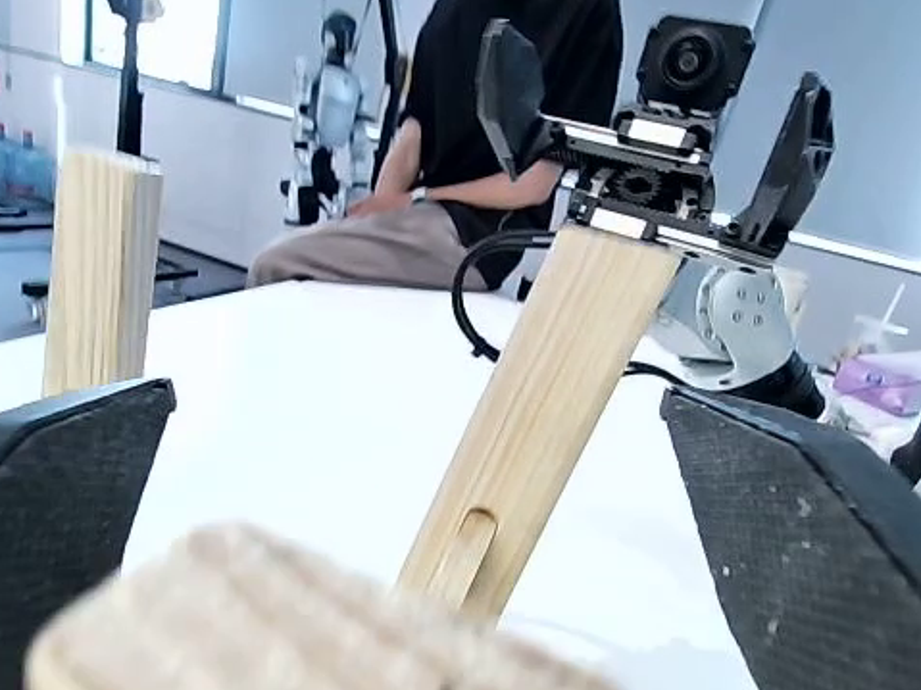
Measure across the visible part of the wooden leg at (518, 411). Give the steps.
Physical span ~ 3.4 cm
Edges: (482, 394), (585, 442)
Span in the image = sqrt((585 - 482)**2 + (442 - 394)**2) = 114 px
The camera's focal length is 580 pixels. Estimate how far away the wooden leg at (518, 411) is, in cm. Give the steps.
Distance from the camera = focal length * physical span / span in the image = 580 * 3.4 / 114 = 17.3 cm
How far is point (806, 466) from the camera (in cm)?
6.4
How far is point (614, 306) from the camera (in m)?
0.167
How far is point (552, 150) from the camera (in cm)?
24.9
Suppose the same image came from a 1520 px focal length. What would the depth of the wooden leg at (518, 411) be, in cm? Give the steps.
Distance from the camera = focal length * physical span / span in the image = 1520 * 3.4 / 114 = 45.3 cm
